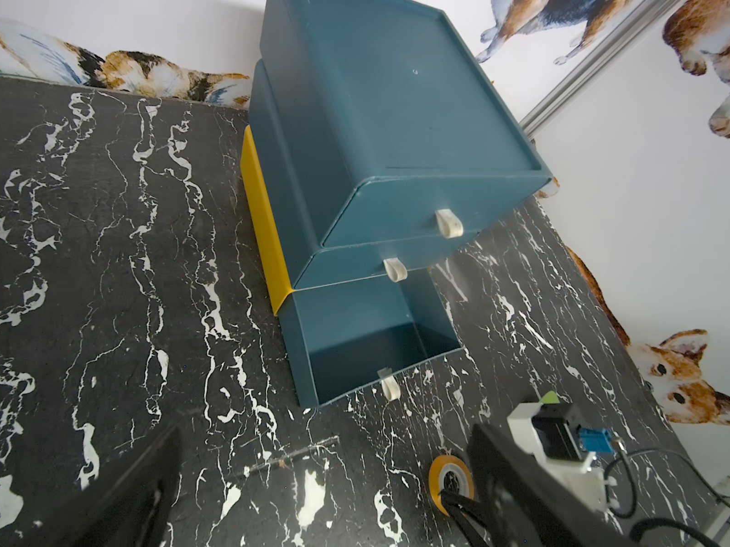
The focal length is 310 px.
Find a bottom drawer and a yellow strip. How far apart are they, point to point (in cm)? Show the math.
Bottom drawer: at (360, 327), depth ≈ 37.8 cm
Yellow strip: at (251, 167), depth ≈ 35.4 cm
Offset across the image ≈ 21.8 cm
Depth offset = 37.8 - 35.4 = 2.4 cm
Distance = √(offset across the image² + depth offset²) = √(21.8² + 2.4²) = 21.9 cm
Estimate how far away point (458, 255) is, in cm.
50.9
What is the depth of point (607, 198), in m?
0.626
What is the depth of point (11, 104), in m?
0.340
